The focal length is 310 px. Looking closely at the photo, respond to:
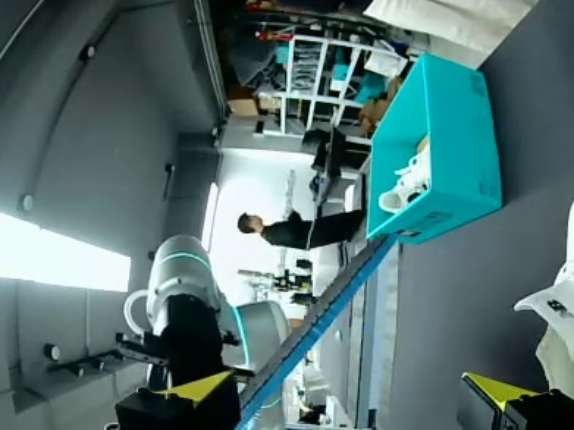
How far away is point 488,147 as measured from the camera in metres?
0.438

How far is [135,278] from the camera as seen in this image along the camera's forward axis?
162.47 inches

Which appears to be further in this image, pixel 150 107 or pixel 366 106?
pixel 150 107

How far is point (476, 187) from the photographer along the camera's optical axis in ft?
1.368

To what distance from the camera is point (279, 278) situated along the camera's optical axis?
1.761m

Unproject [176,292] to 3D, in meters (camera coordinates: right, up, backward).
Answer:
(-0.134, -0.086, -0.343)

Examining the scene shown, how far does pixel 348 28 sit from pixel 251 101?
7.109 feet

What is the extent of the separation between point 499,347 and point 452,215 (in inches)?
9.74

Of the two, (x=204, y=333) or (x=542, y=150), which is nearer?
(x=204, y=333)

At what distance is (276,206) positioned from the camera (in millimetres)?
4700

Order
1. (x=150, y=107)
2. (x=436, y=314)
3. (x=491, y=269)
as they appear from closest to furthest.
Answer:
(x=491, y=269), (x=436, y=314), (x=150, y=107)

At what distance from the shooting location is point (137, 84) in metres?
3.528

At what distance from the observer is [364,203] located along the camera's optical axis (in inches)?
58.67

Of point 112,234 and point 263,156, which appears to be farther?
point 263,156

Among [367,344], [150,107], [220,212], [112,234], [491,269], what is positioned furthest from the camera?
[220,212]

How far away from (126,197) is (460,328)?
13.804 feet

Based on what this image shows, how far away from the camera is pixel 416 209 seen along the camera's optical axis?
0.496 metres

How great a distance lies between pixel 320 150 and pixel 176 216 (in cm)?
257.4

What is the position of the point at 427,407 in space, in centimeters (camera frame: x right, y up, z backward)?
(30.1, -42.5, -53.5)

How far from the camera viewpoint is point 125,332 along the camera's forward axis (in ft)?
12.249

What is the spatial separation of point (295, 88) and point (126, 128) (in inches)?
88.52

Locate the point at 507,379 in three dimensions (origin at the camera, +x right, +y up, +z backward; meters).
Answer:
(0.317, -0.235, -0.318)

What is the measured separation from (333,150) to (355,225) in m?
2.223
